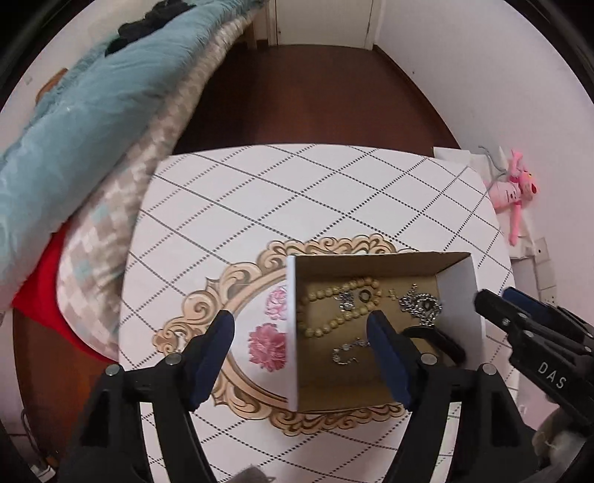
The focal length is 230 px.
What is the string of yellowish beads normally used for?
Wearing as jewellery
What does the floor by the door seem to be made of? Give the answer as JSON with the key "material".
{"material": "wood"}
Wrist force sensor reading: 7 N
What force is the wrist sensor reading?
7 N
I'd like to know the distance between the spot at pixel x=116, y=148 and the box at x=458, y=293.
about 510 mm
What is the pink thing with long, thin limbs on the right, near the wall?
It looks like a pink soft toy.
